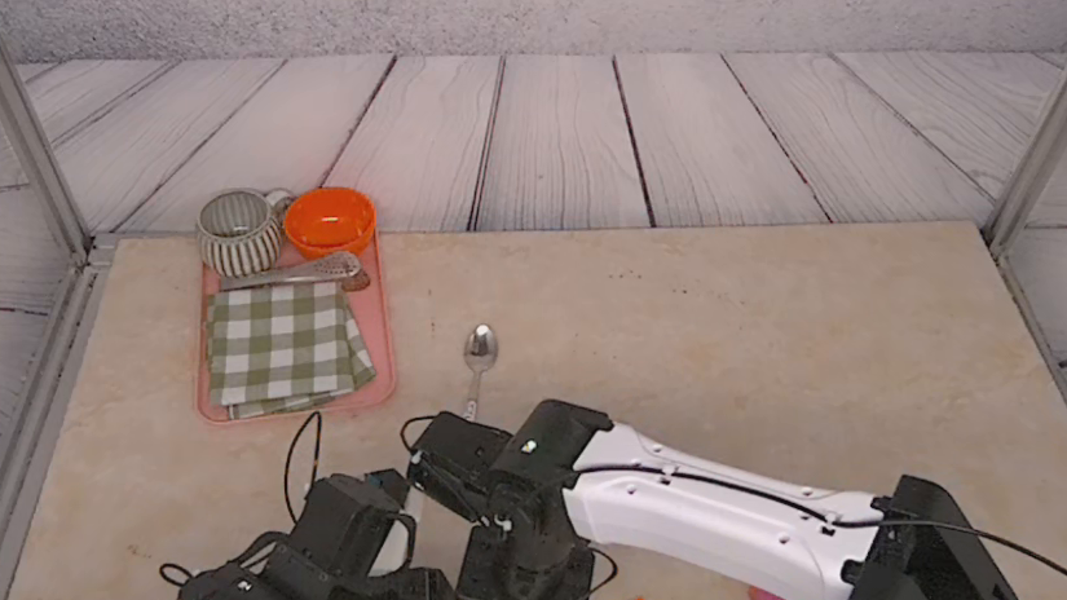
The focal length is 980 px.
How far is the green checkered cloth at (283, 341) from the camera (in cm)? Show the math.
Opposite edges: (206, 354), (360, 328)
Physical size ~ 17.5 cm
Size in pixels = sqrt((360 - 206)**2 + (354 - 328)**2) = 156 px
Distance = focal length * physical size / size in pixels = 980 * 17.5 / 156 = 109.9 cm
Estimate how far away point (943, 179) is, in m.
1.217
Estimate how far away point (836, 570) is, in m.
0.498
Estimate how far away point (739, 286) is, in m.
1.188
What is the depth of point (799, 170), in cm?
120.9
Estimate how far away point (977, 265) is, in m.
1.220
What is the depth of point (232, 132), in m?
1.153
